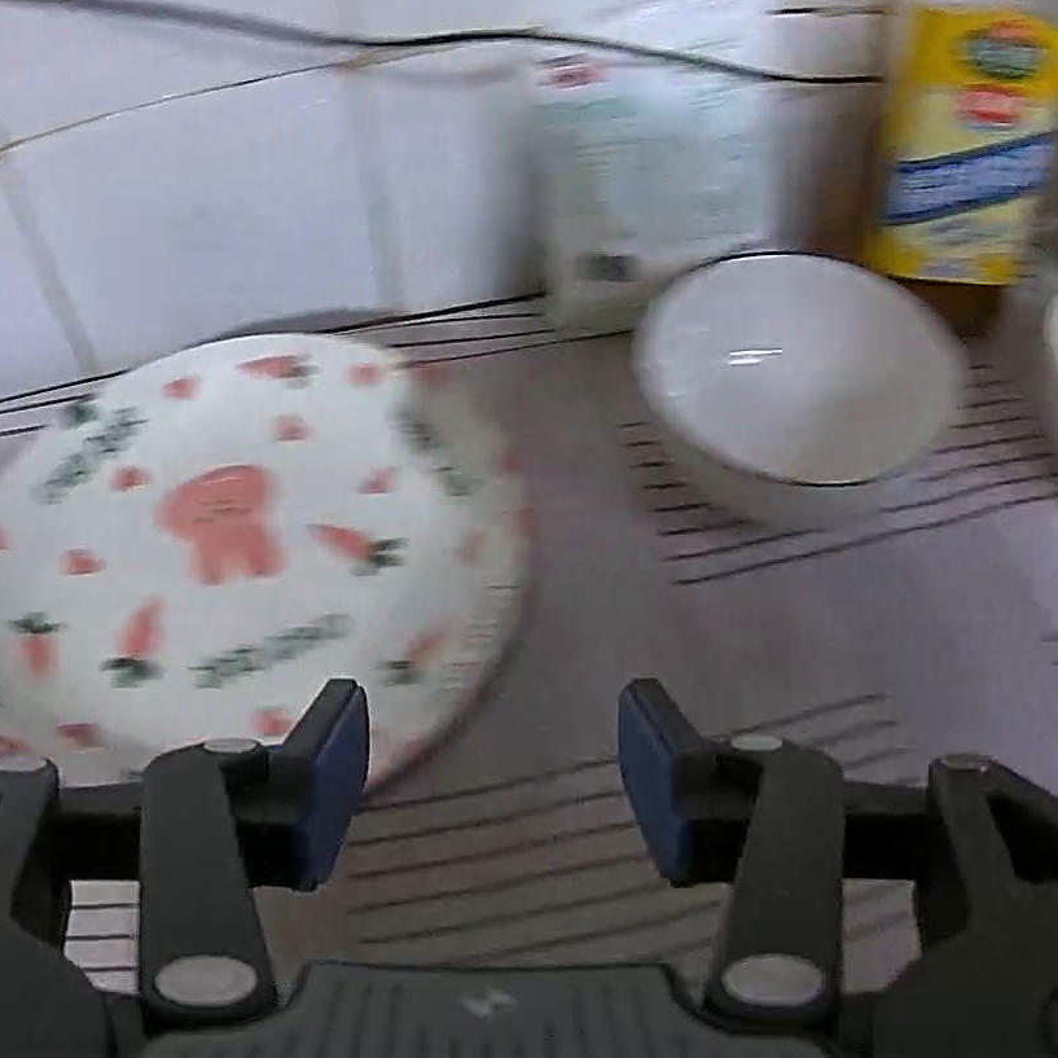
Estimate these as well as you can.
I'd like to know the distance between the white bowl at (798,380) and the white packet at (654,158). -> The white bowl at (798,380) and the white packet at (654,158) sit about 108 millimeters from each other.
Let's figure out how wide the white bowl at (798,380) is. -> Side to side, the width of the white bowl at (798,380) is about 113 millimeters.
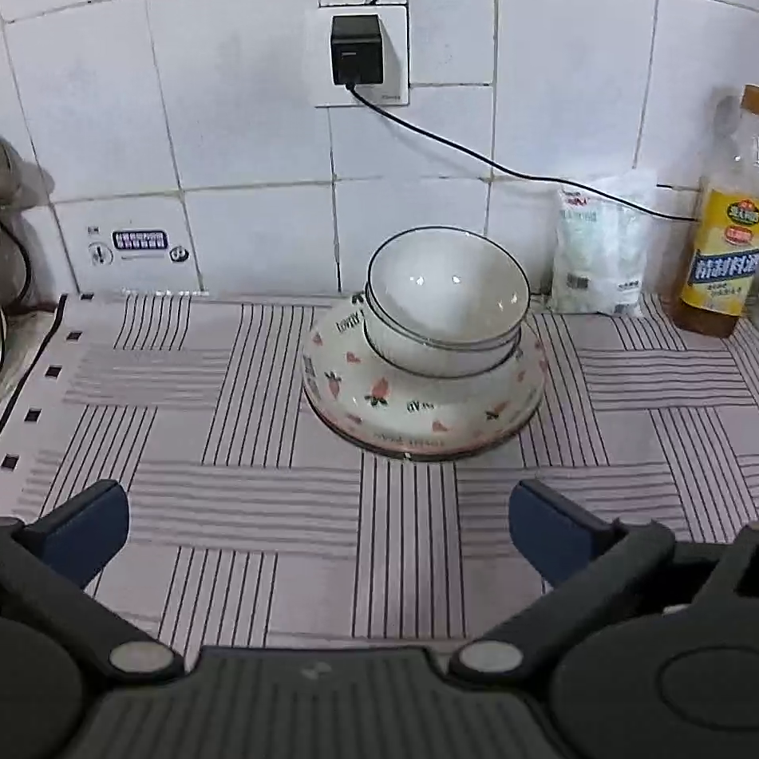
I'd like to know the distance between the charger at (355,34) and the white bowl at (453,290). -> The charger at (355,34) and the white bowl at (453,290) sit about 210 millimeters from each other.
